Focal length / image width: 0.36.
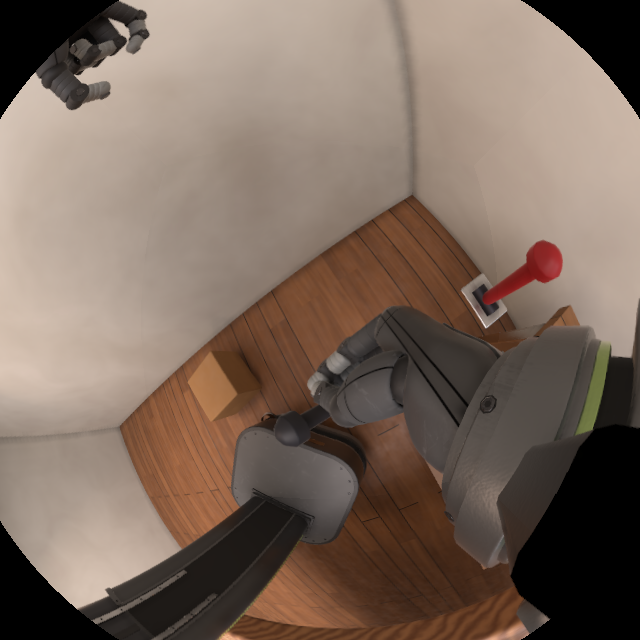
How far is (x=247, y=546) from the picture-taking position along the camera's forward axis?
1.220ft

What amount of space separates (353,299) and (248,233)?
0.459 metres

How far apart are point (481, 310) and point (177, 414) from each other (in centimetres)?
151.1

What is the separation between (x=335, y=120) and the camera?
15.86 inches

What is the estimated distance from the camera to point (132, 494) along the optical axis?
3.594ft

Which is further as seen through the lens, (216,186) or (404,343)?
(216,186)

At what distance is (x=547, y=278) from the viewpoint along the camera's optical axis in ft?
0.328

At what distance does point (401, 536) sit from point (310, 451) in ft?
2.325

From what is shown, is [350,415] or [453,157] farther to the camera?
[453,157]

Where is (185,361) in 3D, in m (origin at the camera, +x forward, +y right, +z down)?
(1.130, -0.768, 0.237)

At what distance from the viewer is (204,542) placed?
333mm

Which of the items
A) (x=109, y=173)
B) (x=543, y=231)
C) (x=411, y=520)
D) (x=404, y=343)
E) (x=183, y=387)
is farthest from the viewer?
(x=183, y=387)

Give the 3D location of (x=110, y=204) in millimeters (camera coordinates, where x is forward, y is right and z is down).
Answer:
(287, -439, -242)

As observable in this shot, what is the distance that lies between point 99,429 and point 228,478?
1555 mm

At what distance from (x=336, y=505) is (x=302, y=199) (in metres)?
0.947

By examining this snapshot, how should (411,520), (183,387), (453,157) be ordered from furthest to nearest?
1. (183,387)
2. (411,520)
3. (453,157)

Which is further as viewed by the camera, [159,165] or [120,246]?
[120,246]

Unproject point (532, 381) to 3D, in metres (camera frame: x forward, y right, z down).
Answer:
(0.026, 0.037, 0.011)

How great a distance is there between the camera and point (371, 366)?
0.081 meters

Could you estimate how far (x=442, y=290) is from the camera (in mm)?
765

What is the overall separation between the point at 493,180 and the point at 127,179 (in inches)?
32.37

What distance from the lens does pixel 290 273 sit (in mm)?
959

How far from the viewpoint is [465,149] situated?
0.381m
